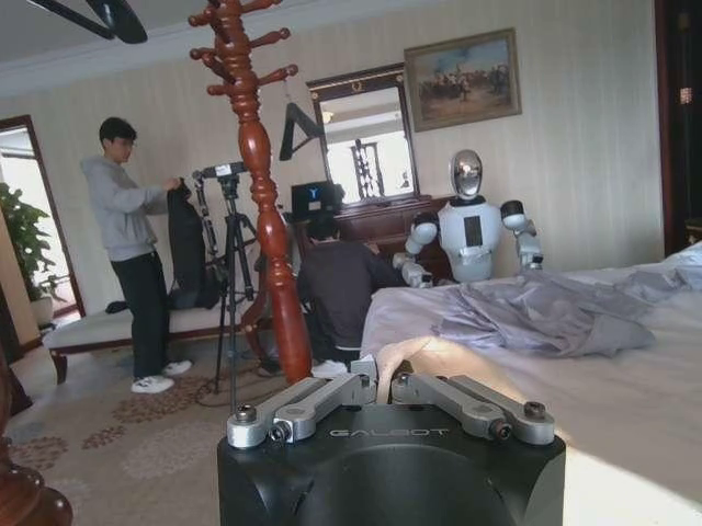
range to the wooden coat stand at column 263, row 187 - 115 centimetres
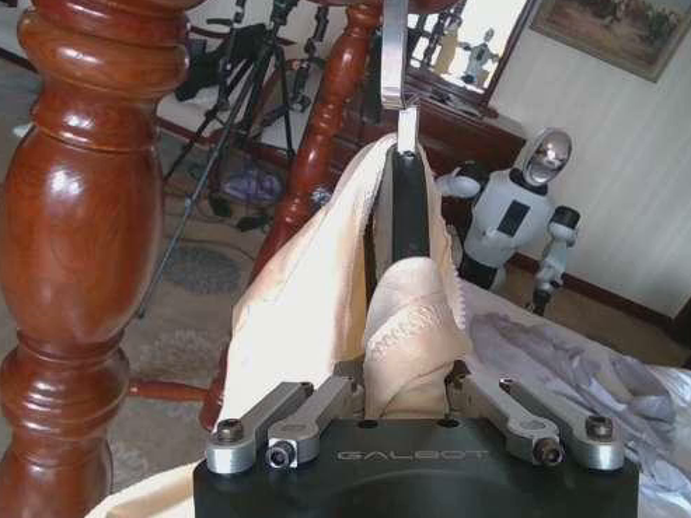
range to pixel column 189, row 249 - 253 centimetres
